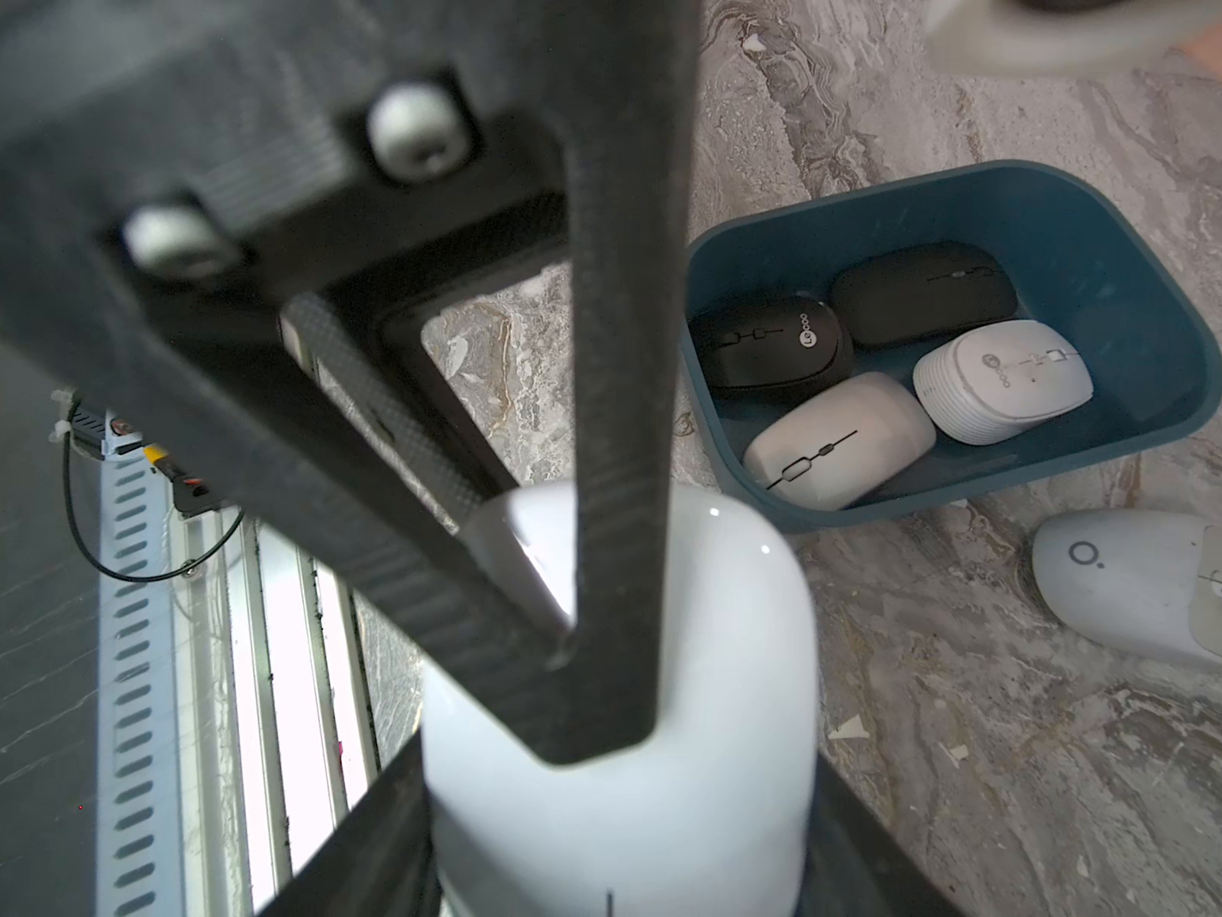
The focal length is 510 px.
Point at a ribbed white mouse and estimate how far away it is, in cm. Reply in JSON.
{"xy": [1003, 380], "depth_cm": 27.4}
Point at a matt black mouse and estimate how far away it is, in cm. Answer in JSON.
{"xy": [768, 345], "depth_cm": 29.6}
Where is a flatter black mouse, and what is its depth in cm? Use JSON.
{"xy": [923, 293], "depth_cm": 30.9}
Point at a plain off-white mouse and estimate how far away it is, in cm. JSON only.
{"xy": [836, 441], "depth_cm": 27.4}
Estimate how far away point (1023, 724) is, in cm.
24.7
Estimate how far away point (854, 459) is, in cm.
27.0
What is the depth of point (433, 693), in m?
0.072
